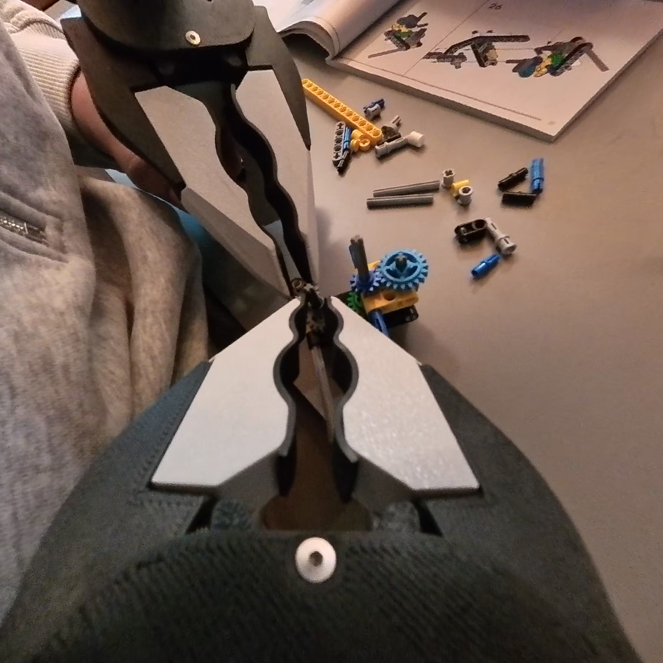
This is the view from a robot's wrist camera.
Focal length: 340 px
From where this photo was taken, how far away is the open instruction booklet near (480, 50) in cm? No need to be exact. Leave out the unit. 24
What's the distance to the point at (428, 514) from the camera position in cm? No need to be exact. Leave out the unit. 6
From where this photo was taken, how far away is the point at (629, 559) in cm? No need to be exact. Leave out the unit. 12
Estimate the distance between the camera and the point at (269, 154). (Unit: cm) No need to be exact. Leave out the unit. 15
